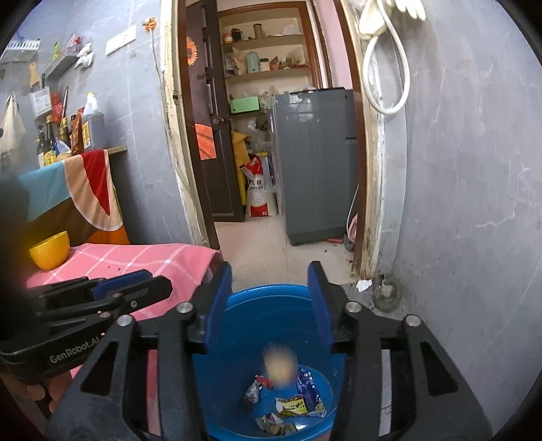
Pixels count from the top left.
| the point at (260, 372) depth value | 38.9 cm |
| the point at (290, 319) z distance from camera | 34.1 cm |
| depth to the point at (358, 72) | 55.4 cm |
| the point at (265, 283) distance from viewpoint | 95.9 cm |
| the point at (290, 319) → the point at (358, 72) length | 77.6 cm |
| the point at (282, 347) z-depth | 37.8 cm |
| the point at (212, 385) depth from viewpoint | 26.9 cm |
